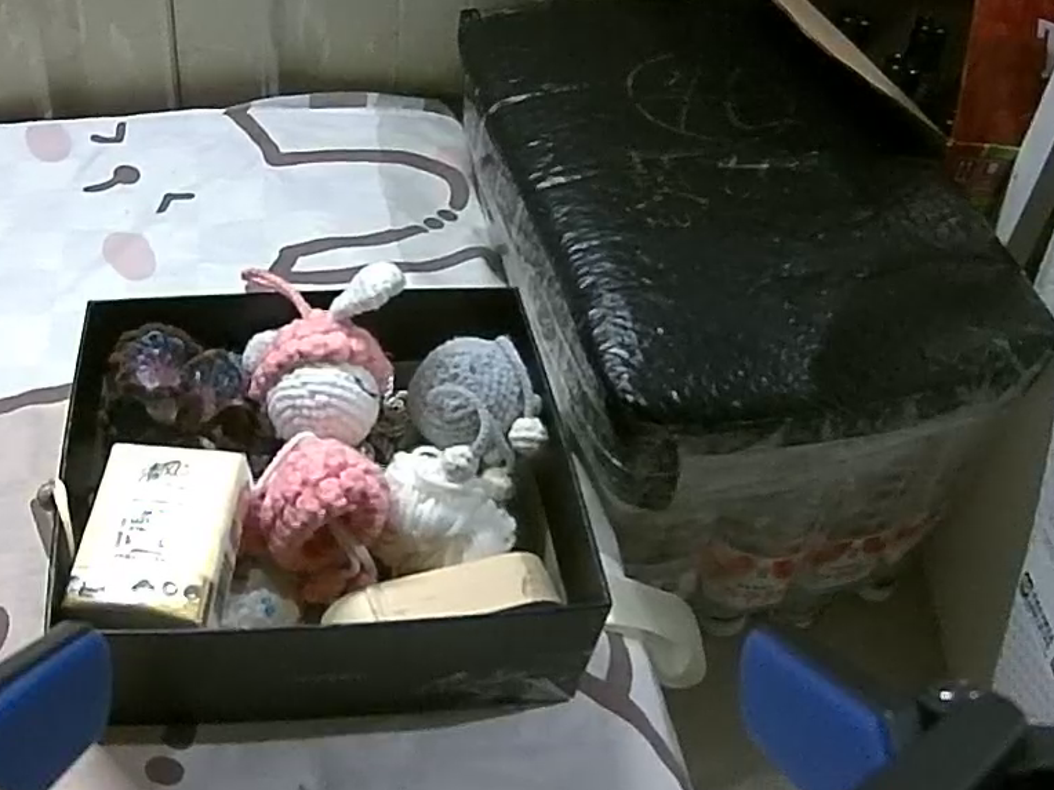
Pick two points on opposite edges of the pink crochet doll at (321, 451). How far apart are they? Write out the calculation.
Actual size ~ 11.5 cm
Edges: (319, 601), (324, 312)
Apparent size = sqrt((324 - 319)**2 + (601 - 312)**2) = 289 px
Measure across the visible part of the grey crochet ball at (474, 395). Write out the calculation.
Actual size ~ 5.1 cm
Edges: (416, 371), (532, 420)
Apparent size = sqrt((532 - 416)**2 + (420 - 371)**2) = 126 px
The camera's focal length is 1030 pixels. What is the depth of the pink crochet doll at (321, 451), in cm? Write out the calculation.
Distance = focal length * actual size / apparent size = 1030 * 11.5 / 289 = 41.0 cm
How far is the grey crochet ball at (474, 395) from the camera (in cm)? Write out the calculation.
Distance = focal length * actual size / apparent size = 1030 * 5.1 / 126 = 41.7 cm
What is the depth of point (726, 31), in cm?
61.1
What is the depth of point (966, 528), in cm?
52.1
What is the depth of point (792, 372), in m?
0.420
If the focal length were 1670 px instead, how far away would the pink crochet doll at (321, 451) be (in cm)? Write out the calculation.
Distance = focal length * actual size / apparent size = 1670 * 11.5 / 289 = 66.5 cm
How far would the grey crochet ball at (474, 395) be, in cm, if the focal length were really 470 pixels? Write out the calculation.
Distance = focal length * actual size / apparent size = 470 * 5.1 / 126 = 19.0 cm
